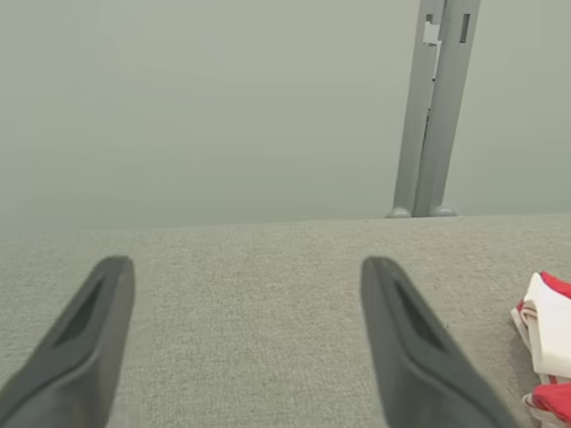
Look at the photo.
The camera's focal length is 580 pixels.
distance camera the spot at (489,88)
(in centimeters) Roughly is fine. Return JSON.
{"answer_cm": 79}
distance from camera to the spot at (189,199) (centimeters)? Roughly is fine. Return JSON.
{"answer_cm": 78}
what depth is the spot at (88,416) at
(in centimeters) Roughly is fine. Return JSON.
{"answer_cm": 8}
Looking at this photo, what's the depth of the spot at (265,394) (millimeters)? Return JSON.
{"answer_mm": 295}
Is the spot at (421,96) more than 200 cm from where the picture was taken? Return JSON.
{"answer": false}
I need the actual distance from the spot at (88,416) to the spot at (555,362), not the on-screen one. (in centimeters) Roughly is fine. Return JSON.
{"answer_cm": 26}
